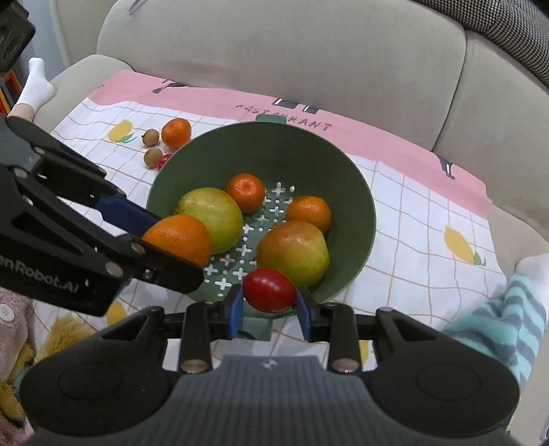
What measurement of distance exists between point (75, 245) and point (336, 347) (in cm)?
8.7

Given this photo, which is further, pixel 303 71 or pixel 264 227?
pixel 303 71

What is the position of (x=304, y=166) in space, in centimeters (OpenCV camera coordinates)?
(3.7, -7.2, 27.7)

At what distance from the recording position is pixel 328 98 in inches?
16.68

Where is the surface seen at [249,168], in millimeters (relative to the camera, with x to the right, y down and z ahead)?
(-24, -73, 288)

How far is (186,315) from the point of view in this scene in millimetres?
88

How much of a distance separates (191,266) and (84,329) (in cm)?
19.3

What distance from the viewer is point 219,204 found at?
22.9 centimetres

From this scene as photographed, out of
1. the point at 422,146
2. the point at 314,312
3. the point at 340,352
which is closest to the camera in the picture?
the point at 340,352

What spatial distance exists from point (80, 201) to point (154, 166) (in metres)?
0.221

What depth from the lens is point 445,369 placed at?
0.150 ft

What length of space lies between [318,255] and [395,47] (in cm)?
39.9

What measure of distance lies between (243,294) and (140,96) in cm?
51.6

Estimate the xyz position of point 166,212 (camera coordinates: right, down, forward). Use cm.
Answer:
(-9.9, -1.8, 22.7)

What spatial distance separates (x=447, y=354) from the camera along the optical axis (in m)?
0.052

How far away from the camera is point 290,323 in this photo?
9.22 inches

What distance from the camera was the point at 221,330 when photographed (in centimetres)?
9.7

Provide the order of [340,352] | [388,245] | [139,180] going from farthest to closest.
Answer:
[139,180], [388,245], [340,352]

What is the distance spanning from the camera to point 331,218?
0.262m

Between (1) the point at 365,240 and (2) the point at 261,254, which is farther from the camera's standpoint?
(2) the point at 261,254

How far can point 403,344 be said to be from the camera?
62mm

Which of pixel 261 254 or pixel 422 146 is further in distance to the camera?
pixel 422 146

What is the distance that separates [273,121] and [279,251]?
0.136 metres
